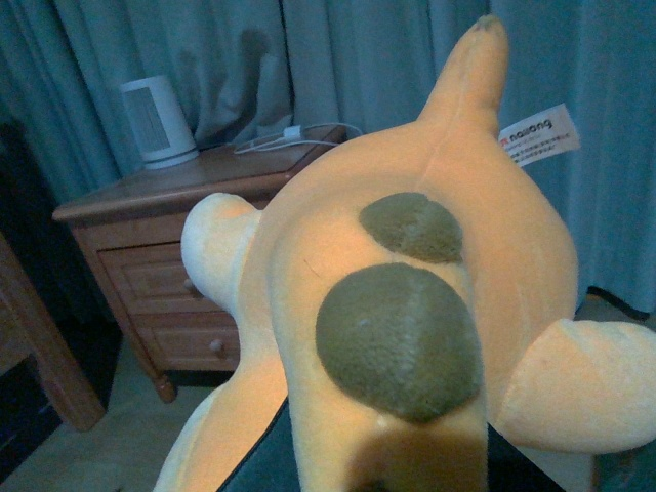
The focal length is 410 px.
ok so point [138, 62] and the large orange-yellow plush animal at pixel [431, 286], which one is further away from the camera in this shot point [138, 62]
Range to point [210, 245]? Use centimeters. 16.0
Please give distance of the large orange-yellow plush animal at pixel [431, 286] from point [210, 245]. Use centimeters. 11.4
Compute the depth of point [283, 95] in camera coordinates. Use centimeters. 94.3
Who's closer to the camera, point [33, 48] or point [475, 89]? point [475, 89]
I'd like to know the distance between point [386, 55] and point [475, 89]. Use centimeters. 76.3
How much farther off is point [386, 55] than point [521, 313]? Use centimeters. 73.1
